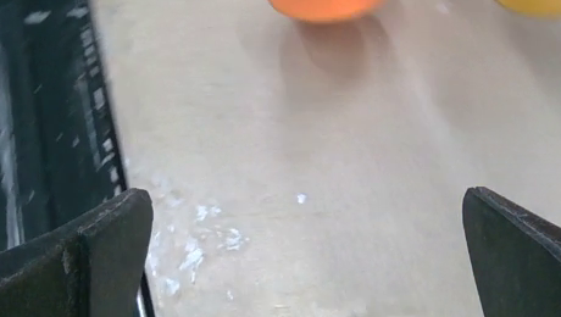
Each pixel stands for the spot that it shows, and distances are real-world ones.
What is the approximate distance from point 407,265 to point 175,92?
0.182 m

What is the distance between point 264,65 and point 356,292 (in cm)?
15.7

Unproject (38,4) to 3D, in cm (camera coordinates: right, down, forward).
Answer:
(-17.2, -11.0, 38.4)

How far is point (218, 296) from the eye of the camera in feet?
0.973

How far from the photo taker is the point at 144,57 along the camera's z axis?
1.189ft

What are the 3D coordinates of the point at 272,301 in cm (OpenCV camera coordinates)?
(-0.4, 7.8, 29.3)

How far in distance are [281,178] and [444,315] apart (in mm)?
119

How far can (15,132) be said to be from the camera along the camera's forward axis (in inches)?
13.50

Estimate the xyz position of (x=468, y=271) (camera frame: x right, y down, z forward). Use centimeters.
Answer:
(10.4, 6.2, 28.7)

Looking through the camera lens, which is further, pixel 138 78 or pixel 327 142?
pixel 138 78

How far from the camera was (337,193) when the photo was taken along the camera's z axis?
1.023 ft

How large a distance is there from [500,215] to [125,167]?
259mm

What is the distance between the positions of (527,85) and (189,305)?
24.4 centimetres

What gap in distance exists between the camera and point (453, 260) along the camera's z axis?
29.0 centimetres

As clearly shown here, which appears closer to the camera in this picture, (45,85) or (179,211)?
(179,211)

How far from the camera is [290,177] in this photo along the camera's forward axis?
0.319m

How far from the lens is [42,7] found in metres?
0.383

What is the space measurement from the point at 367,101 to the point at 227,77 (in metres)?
0.093

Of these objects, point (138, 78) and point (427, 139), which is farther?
point (138, 78)

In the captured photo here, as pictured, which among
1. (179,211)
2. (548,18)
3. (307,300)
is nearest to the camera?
(307,300)

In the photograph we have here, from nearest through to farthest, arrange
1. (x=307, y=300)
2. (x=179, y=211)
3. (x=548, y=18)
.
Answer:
(x=307, y=300)
(x=179, y=211)
(x=548, y=18)

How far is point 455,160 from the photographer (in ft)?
1.021

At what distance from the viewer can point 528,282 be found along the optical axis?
10.3 centimetres
